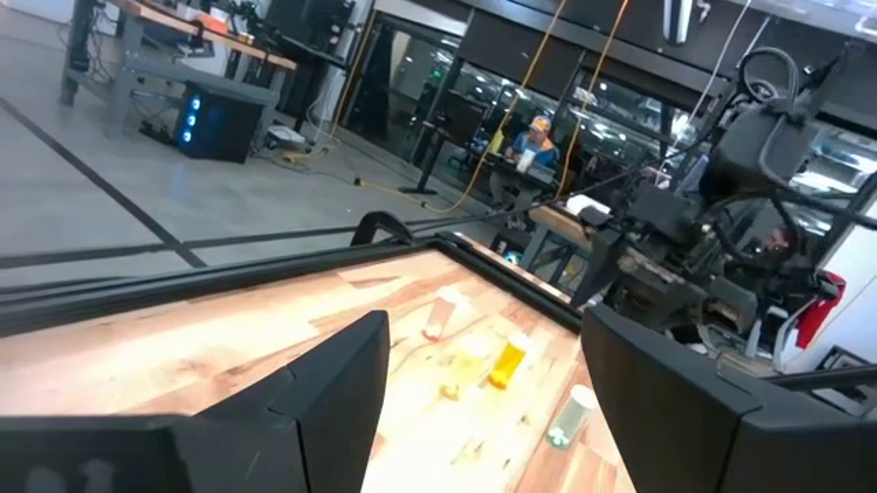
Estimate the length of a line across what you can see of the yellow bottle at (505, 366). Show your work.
True span ≈ 6.3 cm
Edges: (496, 385), (523, 334)
Span in the image = √((523 − 496)² + (385 − 334)²) = 58 px
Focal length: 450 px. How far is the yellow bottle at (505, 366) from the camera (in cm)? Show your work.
Depth = focal length × true span ÷ span in the image = 450 × 6.3 ÷ 58 = 48.9 cm
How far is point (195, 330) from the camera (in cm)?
36.9
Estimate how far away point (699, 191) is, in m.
0.40
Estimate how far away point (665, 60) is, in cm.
372.2
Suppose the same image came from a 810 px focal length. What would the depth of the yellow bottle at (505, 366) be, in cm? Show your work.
Depth = focal length × true span ÷ span in the image = 810 × 6.3 ÷ 58 = 88.0 cm
